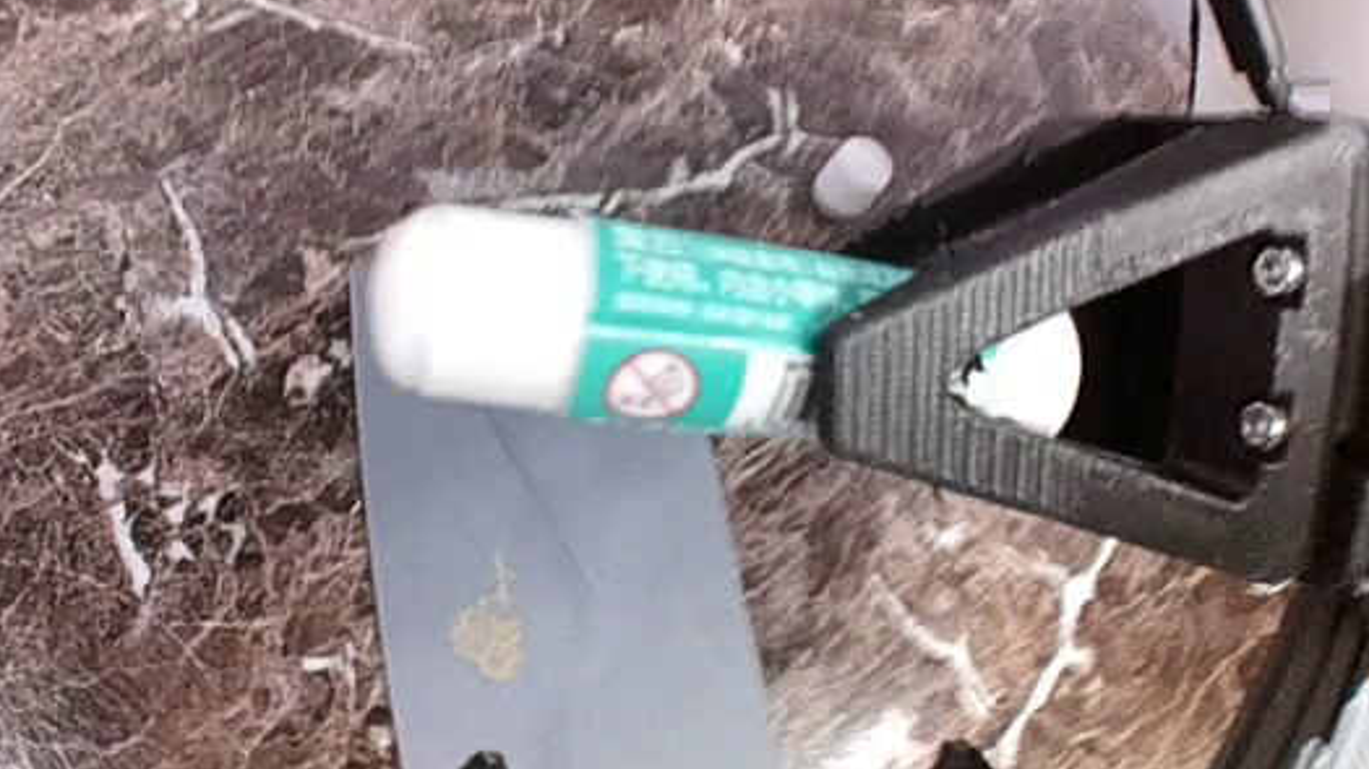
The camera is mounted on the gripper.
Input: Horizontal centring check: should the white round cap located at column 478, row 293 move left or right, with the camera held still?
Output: Right
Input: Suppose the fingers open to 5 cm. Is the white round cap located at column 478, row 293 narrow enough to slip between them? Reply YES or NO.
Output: YES
